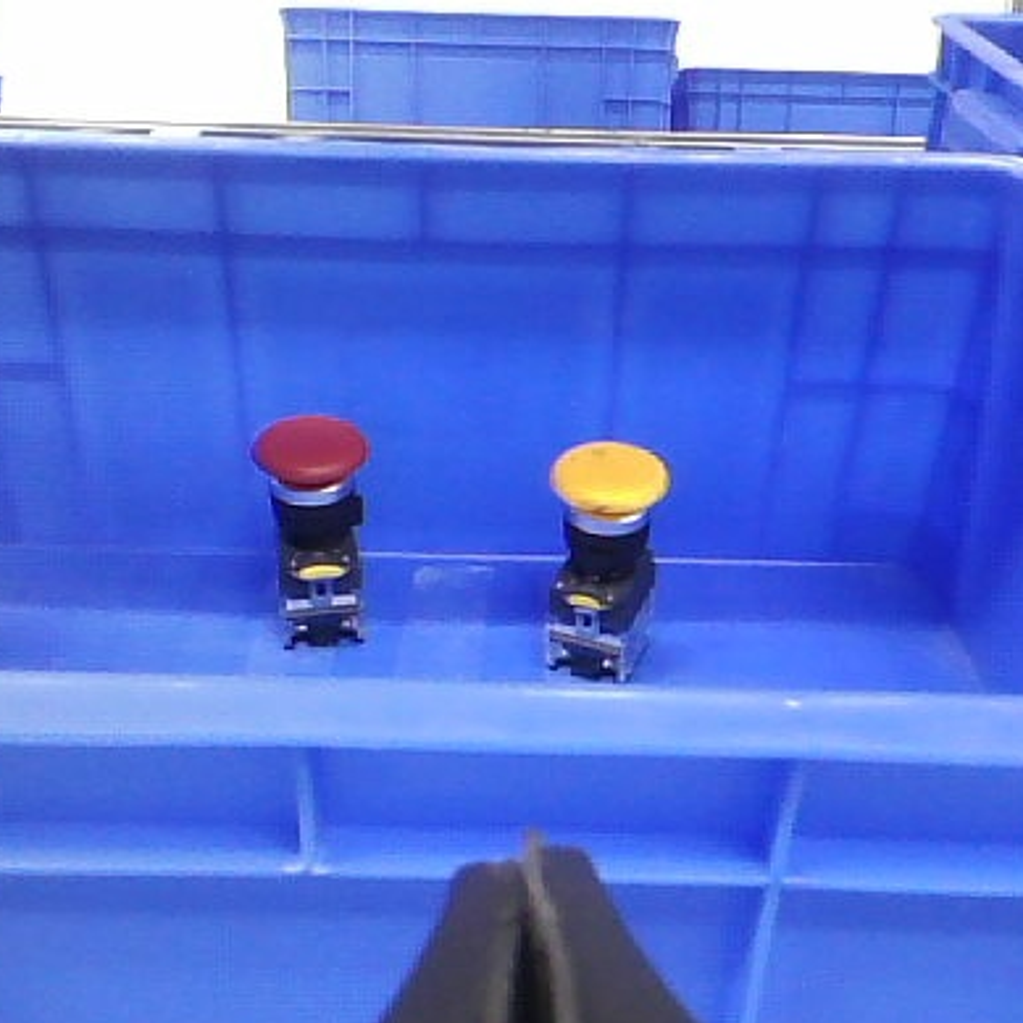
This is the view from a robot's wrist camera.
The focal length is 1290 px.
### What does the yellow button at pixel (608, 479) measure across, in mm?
The yellow button at pixel (608, 479) measures 38 mm across.

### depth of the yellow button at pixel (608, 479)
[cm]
The yellow button at pixel (608, 479) is at a depth of 42.0 cm.

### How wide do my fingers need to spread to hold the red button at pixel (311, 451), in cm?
A gripper closing on the red button at pixel (311, 451) needs an opening of about 3.9 cm.

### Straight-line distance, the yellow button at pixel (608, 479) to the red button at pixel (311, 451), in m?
The segment joining the yellow button at pixel (608, 479) and the red button at pixel (311, 451) has a length of 0.100 m.

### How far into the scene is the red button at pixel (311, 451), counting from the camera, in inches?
The distance between the lens and the red button at pixel (311, 451) is 17.1 in.

